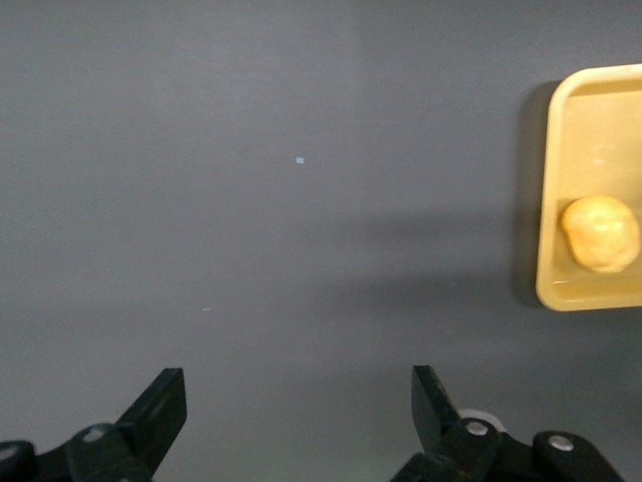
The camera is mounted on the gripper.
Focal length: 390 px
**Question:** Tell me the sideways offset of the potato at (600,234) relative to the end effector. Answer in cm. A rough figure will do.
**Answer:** 30 centimeters to the right

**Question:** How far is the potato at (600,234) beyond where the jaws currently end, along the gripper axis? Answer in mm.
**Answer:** Roughly 249 millimeters

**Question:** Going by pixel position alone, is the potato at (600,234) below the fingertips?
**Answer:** No

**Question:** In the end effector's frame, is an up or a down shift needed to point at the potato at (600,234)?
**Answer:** Up

